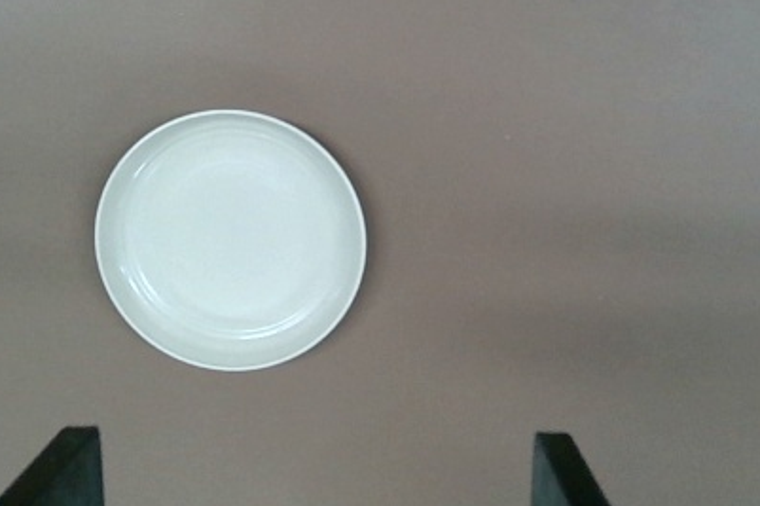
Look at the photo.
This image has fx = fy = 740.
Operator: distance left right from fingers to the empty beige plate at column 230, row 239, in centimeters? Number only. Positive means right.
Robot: -9.3
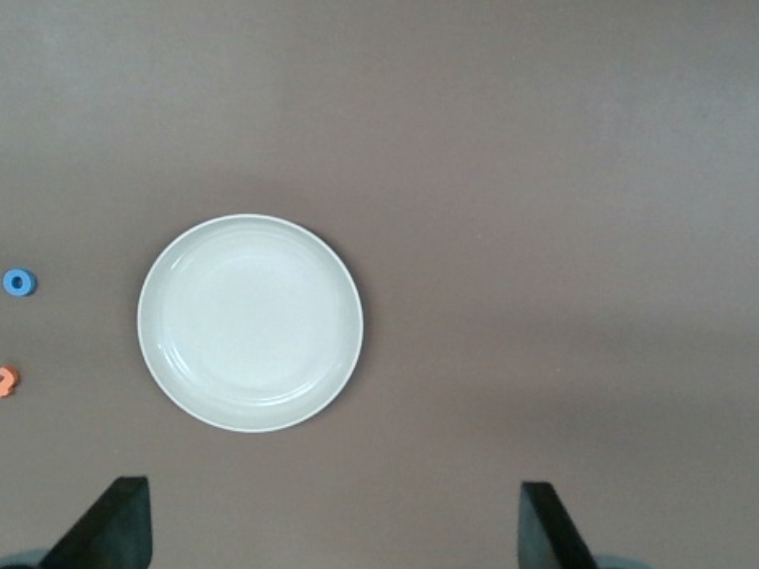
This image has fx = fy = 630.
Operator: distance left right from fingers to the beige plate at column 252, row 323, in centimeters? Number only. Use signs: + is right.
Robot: -10.4
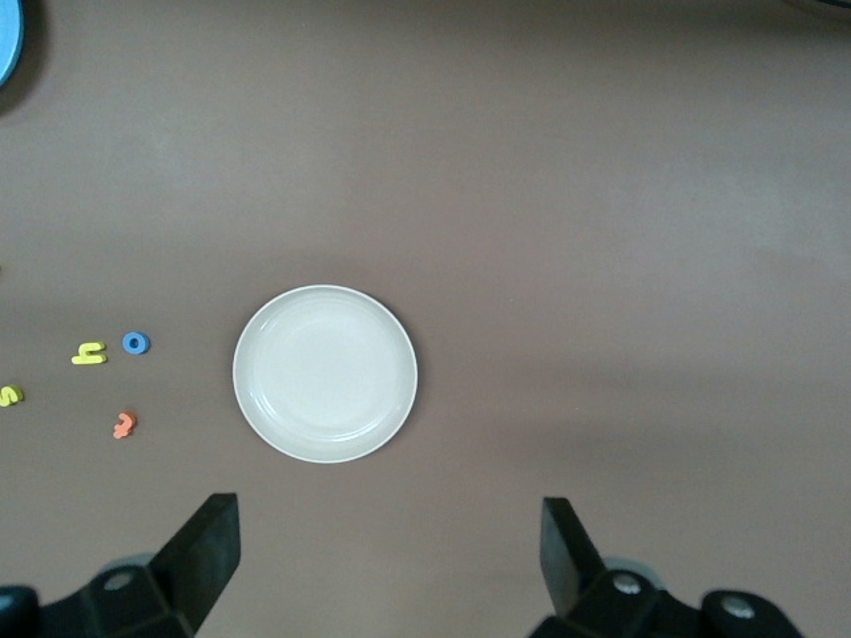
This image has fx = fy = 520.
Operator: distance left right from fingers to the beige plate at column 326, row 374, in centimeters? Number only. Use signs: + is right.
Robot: -9.9
